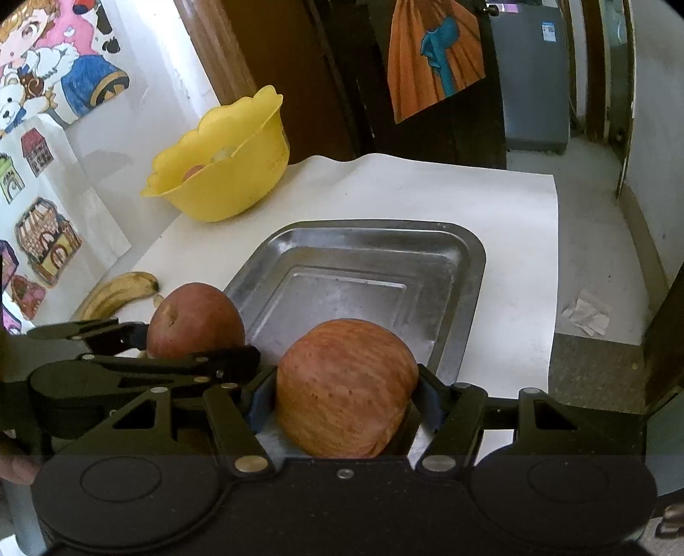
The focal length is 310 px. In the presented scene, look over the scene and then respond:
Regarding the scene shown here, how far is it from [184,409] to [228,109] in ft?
1.512

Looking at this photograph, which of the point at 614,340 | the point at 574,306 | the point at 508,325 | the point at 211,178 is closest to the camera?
the point at 508,325

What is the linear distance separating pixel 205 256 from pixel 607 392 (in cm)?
96.9

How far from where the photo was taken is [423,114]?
739 millimetres

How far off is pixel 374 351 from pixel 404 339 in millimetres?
84

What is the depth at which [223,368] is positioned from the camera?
0.537 ft

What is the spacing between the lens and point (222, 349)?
17.6cm

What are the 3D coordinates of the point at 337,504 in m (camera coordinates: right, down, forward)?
(-0.001, 0.035, 0.046)

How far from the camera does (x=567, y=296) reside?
2.784 ft

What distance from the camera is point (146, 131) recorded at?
0.371 metres

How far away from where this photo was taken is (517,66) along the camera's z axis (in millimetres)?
1048

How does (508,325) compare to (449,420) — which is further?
(508,325)

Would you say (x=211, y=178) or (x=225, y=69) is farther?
(x=225, y=69)

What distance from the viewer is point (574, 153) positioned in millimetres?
1322

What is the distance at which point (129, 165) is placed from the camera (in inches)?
14.27

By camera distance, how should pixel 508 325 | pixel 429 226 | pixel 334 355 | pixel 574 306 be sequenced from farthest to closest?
pixel 574 306 → pixel 429 226 → pixel 508 325 → pixel 334 355

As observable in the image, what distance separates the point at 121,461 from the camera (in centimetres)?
4.7

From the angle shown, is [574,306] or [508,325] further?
[574,306]

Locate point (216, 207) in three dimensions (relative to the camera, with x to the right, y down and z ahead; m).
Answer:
(-0.150, -0.103, 0.344)

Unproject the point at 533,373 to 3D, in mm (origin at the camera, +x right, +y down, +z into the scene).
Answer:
(111, 46, 160)

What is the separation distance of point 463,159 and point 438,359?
1008 millimetres

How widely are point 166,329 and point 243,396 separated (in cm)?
10.2

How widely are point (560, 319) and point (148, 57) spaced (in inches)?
45.98
